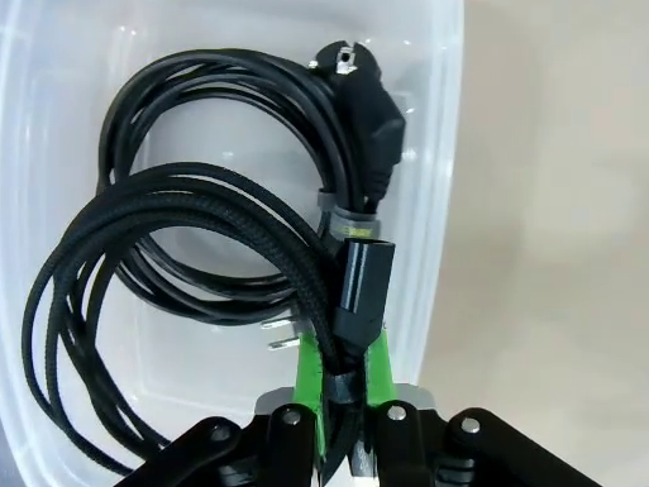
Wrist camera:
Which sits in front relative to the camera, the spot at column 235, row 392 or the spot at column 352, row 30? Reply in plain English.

The spot at column 352, row 30 is nearer.

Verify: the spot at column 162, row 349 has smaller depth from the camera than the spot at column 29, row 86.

No.

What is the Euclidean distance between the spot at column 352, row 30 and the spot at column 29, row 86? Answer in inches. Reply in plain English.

The distance is about 7.2 inches.

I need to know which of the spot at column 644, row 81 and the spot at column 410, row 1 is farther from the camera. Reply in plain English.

The spot at column 644, row 81 is more distant.

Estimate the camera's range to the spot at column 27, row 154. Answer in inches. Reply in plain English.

Approximately 7.9 inches.

